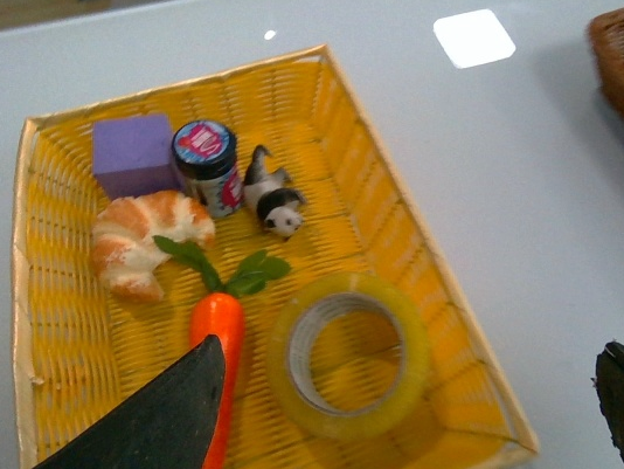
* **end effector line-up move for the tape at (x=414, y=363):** Right by 1 inch and down by 5 inches.
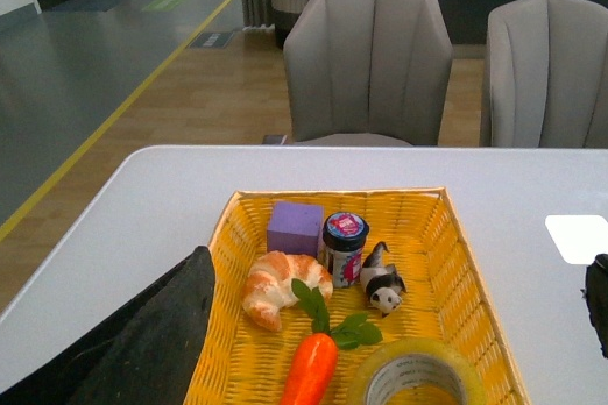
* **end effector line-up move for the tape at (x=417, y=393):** Right by 2 inches and down by 13 inches.
